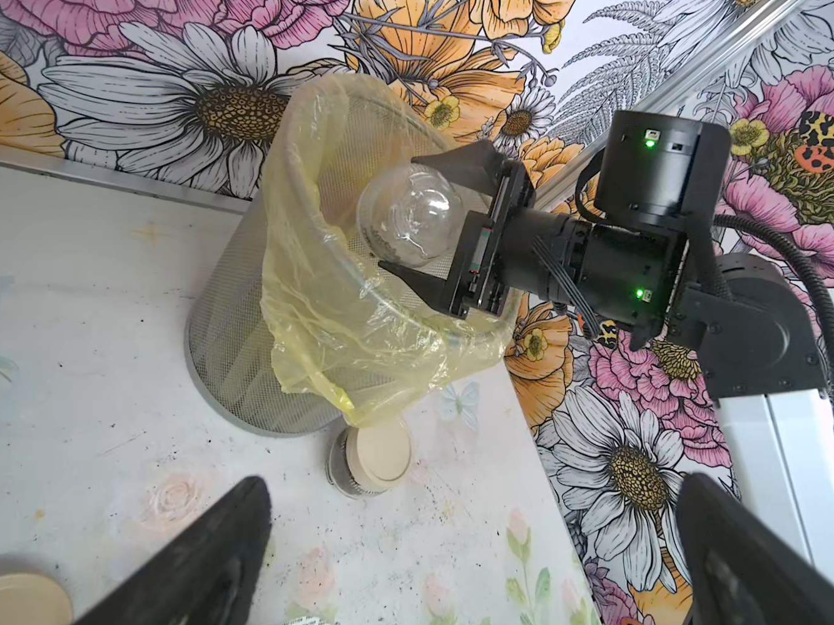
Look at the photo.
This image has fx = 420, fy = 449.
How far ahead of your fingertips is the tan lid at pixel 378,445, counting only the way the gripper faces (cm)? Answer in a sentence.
Along the gripper's pointing direction, the tan lid at pixel 378,445 lies ahead of the fingertips by 26 centimeters.
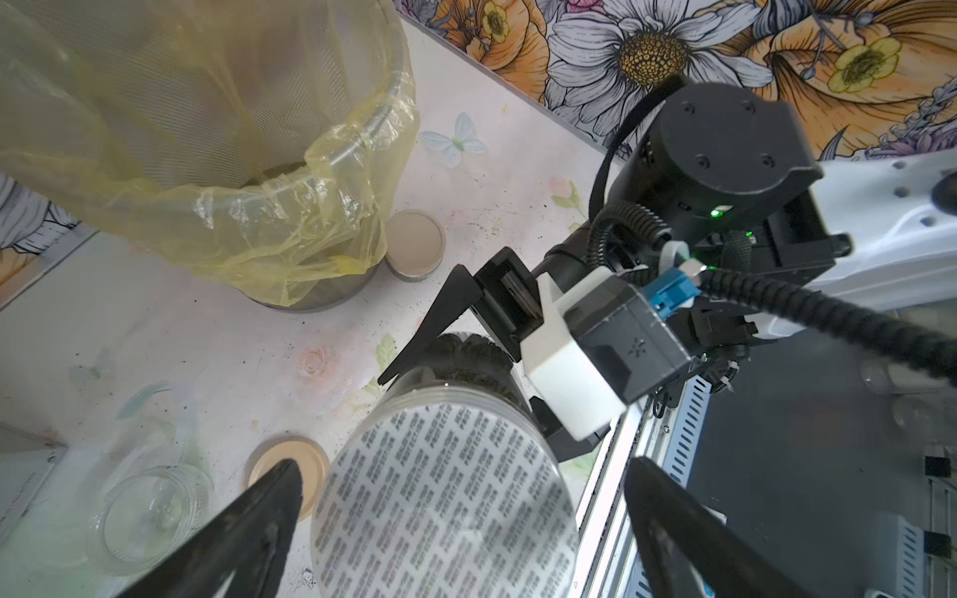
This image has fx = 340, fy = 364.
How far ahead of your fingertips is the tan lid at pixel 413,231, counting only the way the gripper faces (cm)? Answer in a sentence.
Along the gripper's pointing direction, the tan lid at pixel 413,231 lies ahead of the fingertips by 35 centimeters.
